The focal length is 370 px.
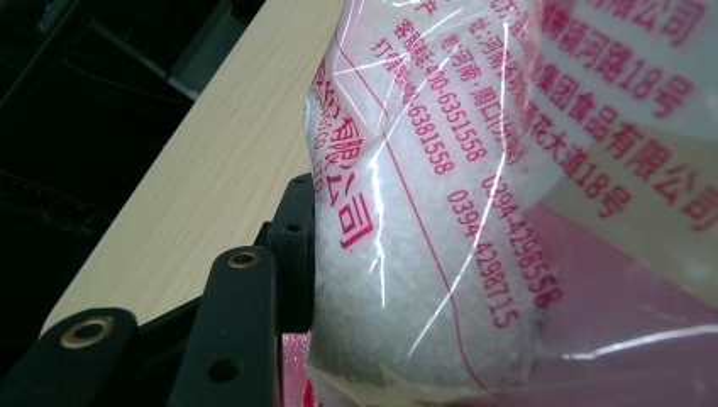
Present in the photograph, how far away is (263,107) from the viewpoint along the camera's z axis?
32.5 cm

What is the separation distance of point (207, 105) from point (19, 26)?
1.090m

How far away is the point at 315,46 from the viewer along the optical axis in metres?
0.316

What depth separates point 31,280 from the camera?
1093mm

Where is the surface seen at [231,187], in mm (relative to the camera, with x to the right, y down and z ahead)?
(-104, -13, 298)

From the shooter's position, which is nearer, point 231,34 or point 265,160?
point 265,160

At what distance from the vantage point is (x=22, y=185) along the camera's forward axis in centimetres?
143.3

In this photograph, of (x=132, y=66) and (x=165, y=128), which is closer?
(x=132, y=66)

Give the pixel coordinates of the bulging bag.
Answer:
(441, 170)

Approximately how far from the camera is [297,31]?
0.351 m

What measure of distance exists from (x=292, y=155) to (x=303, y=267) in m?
0.206

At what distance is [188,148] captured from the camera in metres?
0.387

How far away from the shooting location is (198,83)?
149.7 centimetres

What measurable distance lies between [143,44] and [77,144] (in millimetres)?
484

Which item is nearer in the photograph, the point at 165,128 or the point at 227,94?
the point at 227,94

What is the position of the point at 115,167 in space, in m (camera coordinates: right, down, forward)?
(-1.016, -0.154, 1.528)

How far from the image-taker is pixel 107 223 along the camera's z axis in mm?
1633

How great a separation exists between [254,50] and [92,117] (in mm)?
1381
